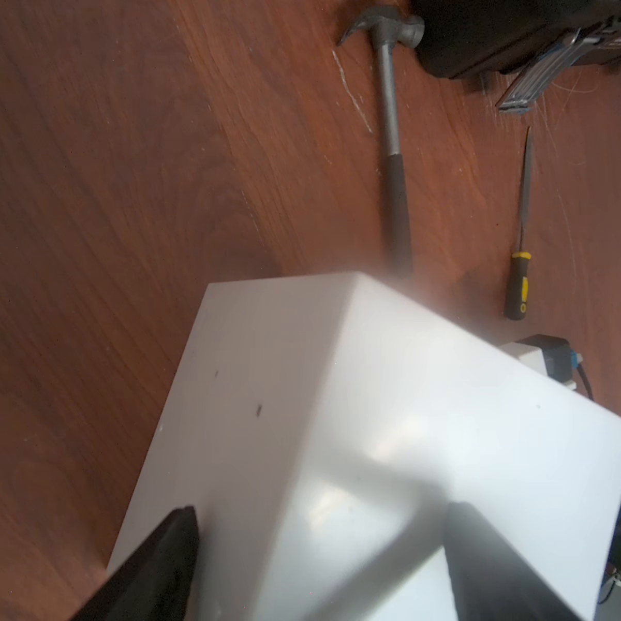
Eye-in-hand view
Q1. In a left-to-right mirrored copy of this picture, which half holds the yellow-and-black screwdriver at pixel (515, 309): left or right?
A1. Left

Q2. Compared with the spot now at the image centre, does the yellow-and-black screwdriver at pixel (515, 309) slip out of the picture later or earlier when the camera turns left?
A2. Earlier

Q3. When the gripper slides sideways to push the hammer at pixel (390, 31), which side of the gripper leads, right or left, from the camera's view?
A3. Right

